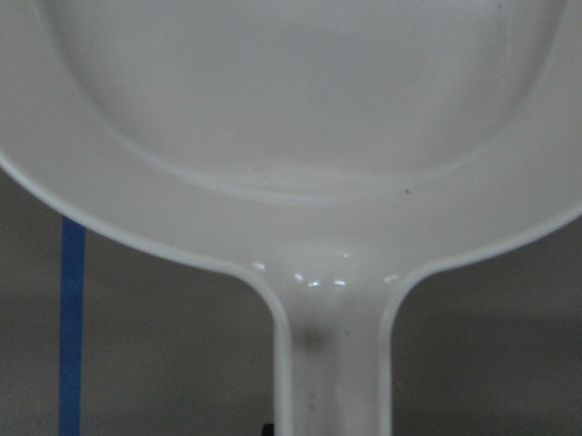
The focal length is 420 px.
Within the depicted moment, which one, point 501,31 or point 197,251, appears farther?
point 501,31

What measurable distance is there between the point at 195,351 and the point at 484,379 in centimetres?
15.3

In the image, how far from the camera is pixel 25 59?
0.132m

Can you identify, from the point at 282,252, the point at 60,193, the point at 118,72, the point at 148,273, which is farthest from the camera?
the point at 148,273

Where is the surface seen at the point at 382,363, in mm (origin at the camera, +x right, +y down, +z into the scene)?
(26, 41, 121)

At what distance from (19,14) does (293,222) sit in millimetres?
113

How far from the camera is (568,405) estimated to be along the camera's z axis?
0.237 m

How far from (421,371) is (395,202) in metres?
0.113

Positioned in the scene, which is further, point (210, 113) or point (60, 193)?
point (210, 113)

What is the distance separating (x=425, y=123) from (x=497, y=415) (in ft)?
0.564

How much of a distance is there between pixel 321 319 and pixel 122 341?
0.124 m

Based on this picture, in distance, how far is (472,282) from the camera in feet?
0.706

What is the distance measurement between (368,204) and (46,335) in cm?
16.3

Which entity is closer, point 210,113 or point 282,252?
point 282,252

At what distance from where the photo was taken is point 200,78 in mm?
159

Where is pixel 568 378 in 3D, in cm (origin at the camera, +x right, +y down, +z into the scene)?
(15.4, 8.8, 23.3)

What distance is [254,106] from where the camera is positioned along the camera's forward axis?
16.2 centimetres

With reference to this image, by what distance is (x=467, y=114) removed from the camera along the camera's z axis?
168mm

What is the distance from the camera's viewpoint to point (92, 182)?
12.1 cm

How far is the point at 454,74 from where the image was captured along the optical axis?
16.8 cm

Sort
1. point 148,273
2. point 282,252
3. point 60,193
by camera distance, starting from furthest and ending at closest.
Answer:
1. point 148,273
2. point 282,252
3. point 60,193

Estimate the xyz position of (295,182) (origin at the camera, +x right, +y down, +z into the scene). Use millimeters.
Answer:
(1, -15, 165)

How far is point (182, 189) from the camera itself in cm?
14.8
